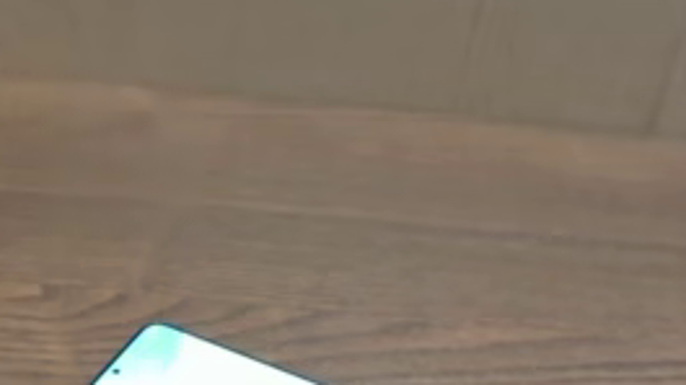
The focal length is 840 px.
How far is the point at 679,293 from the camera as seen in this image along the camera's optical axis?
47.4 centimetres

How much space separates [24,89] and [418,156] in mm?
278

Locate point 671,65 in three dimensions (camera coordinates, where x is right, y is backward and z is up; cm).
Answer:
(23.1, -64.5, 9.1)

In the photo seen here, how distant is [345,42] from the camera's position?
60.8 centimetres

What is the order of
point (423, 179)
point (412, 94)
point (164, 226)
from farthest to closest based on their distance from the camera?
point (412, 94), point (423, 179), point (164, 226)

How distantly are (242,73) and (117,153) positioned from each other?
13.2 cm

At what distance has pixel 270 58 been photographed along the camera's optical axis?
23.86 inches

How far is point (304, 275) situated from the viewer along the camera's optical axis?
43.0 cm

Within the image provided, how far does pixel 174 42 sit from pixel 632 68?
329mm

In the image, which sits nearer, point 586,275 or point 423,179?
point 586,275

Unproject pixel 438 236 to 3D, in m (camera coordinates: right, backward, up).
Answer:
(0.051, -0.485, -0.025)

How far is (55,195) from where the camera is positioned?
45.9cm

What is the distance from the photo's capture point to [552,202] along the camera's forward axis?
1.776 feet

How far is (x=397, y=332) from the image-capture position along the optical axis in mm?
402

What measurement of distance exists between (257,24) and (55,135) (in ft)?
0.540

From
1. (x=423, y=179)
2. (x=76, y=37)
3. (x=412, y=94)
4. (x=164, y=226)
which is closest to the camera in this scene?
(x=164, y=226)

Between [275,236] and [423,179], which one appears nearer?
[275,236]

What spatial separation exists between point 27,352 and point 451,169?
12.25 inches

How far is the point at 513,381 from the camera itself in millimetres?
386

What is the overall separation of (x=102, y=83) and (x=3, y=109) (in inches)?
3.18

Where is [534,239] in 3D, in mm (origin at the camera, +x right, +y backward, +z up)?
(106, -499, -27)

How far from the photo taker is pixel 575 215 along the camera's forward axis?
20.96 inches

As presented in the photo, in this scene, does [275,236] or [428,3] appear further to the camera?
[428,3]
